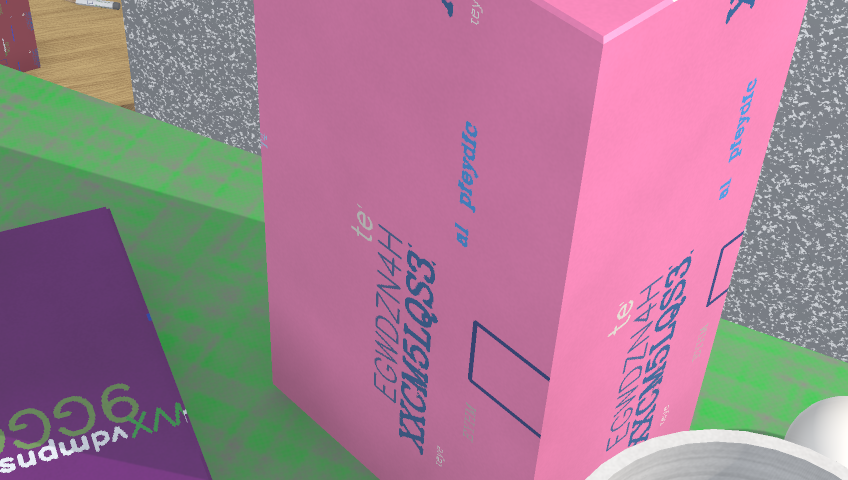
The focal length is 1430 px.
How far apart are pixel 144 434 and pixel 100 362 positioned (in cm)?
2.7

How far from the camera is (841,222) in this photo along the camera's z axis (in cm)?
52.3

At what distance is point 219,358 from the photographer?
1.313ft

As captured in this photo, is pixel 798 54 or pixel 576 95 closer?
pixel 576 95

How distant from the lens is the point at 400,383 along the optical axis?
33.8 centimetres

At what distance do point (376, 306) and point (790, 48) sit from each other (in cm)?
10.9

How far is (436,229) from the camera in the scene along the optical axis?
0.294 meters

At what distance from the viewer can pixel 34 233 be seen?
399mm

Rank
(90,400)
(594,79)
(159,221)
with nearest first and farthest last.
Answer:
1. (594,79)
2. (90,400)
3. (159,221)

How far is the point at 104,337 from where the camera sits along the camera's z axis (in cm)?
37.3

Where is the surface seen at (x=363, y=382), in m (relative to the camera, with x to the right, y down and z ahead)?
(-0.015, 0.035, 0.352)

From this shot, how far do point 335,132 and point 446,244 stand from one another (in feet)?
0.117

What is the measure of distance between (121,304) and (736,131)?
0.176m

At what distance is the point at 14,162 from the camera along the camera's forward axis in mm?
455

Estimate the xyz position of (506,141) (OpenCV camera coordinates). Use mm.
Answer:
(15, -18, 262)

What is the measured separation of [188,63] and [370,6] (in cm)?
36.1

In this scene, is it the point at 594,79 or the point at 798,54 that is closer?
the point at 594,79

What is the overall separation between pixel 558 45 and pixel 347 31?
59mm

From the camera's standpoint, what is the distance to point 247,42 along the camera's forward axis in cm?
59.7

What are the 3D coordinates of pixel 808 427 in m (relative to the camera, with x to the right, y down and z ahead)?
(0.096, 0.047, 0.357)

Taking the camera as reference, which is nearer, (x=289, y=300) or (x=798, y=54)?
(x=289, y=300)

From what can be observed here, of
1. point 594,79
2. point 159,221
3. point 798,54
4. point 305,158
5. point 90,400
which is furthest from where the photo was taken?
point 798,54

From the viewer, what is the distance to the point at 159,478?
1.121 feet
